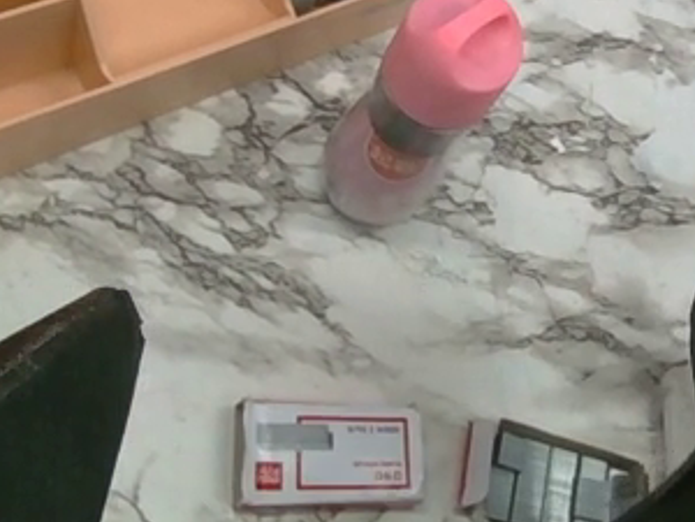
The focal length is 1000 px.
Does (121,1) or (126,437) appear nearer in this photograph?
(126,437)

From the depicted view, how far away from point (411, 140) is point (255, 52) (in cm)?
9.1

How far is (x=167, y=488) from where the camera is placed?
1.235ft

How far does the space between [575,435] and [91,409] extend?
32.4 centimetres

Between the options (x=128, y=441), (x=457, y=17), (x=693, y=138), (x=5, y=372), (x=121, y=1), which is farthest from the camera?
(x=693, y=138)

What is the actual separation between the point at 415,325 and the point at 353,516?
0.267 ft

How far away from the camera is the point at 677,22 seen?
525 mm

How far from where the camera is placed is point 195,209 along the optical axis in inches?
16.35

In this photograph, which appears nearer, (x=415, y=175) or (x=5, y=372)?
(x=5, y=372)

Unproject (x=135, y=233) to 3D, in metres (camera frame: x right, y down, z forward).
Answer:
(-0.082, -0.012, 0.406)

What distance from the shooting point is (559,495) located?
0.405m

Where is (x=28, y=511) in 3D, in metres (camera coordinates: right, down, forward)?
(-0.034, 0.027, 0.116)

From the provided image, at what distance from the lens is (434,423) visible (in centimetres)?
41.1

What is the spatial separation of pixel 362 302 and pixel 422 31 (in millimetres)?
138

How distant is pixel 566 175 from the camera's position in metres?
0.470

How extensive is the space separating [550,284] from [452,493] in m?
0.105

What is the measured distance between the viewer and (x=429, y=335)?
0.424 m

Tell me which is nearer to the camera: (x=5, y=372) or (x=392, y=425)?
(x=5, y=372)

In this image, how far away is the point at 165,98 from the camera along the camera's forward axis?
41.1 cm

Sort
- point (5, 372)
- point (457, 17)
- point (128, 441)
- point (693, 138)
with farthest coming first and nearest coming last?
point (693, 138)
point (128, 441)
point (457, 17)
point (5, 372)

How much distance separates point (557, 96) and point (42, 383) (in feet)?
1.322

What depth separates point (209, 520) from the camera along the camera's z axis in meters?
0.376

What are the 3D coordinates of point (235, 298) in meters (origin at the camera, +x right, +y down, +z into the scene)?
(-0.043, 0.014, 0.407)
